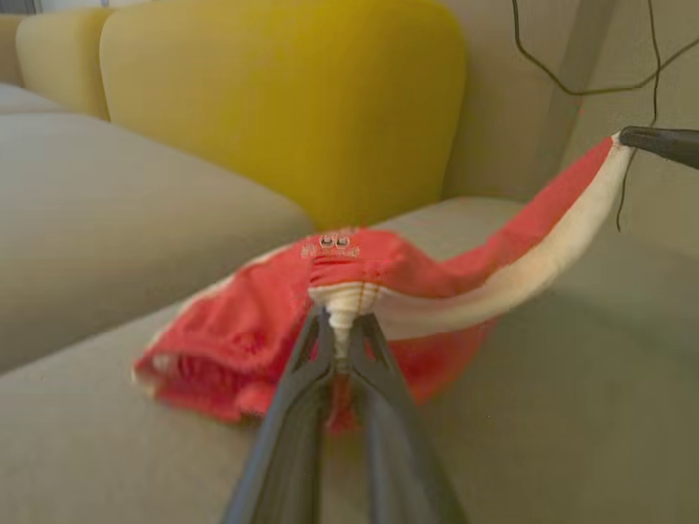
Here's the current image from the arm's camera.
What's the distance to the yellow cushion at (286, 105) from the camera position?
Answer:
0.667m.
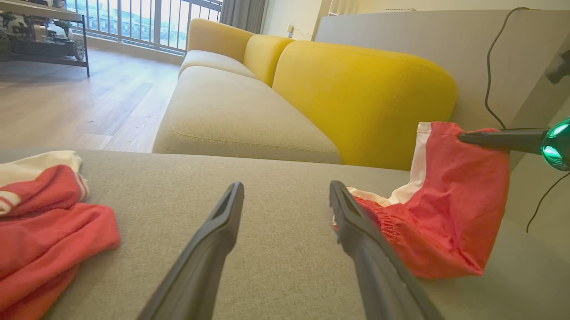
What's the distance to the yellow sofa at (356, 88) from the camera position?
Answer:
0.768m.
